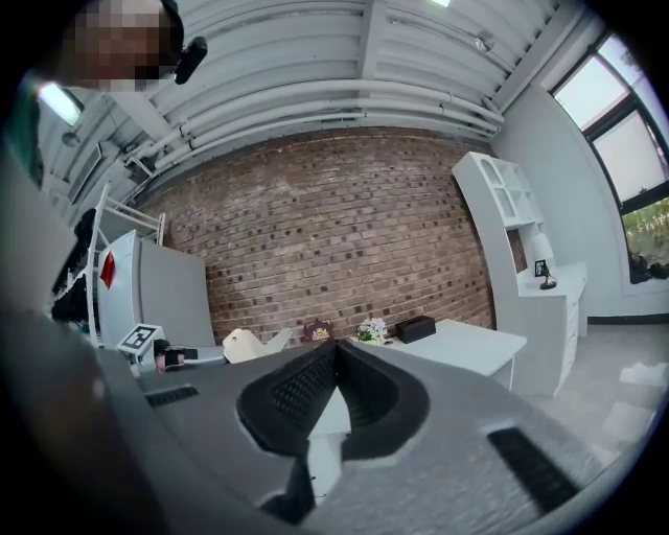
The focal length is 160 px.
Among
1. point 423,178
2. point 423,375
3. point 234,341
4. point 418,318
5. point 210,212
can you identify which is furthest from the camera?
point 423,178

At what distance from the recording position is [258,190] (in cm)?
107.1

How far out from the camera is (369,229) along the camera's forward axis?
1.050 meters

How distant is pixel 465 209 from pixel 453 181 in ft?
0.952

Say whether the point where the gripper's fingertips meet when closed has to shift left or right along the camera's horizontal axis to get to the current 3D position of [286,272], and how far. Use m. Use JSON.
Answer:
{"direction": "left", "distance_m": 0.317}

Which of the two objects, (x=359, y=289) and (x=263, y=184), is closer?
(x=359, y=289)

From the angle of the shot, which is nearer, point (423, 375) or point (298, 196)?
point (423, 375)

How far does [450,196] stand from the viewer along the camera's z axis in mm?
1124

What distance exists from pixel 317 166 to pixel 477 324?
5.854ft

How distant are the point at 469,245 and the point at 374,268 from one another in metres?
0.858

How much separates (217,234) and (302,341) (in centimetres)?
98.1

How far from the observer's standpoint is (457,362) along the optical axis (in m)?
0.469

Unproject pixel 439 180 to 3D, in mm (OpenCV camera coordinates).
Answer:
(895, -722, 1147)

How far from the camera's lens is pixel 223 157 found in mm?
1125

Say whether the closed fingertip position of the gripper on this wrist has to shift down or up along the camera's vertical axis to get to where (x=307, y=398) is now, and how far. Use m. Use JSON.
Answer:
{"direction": "down", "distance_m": 0.023}

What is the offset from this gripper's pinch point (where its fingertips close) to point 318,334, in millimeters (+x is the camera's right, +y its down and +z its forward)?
(-102, 365, 751)

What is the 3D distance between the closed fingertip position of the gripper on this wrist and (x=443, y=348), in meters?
0.785

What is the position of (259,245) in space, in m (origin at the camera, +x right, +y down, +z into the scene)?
(-0.528, -0.120, 1.007)

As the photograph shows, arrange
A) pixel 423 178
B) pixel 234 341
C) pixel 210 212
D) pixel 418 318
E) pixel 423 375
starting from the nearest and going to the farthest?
pixel 423 375, pixel 234 341, pixel 418 318, pixel 210 212, pixel 423 178

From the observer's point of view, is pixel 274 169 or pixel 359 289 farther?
pixel 274 169

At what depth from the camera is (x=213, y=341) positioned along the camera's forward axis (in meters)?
0.818

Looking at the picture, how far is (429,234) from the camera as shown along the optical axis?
3.480 feet

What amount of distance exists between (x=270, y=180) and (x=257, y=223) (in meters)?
0.367

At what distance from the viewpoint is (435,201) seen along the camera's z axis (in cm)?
111.0

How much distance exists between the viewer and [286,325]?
3.061 ft

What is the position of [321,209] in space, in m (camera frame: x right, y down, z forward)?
(-0.110, -0.370, 1.060)

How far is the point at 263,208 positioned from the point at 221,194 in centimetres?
44.8
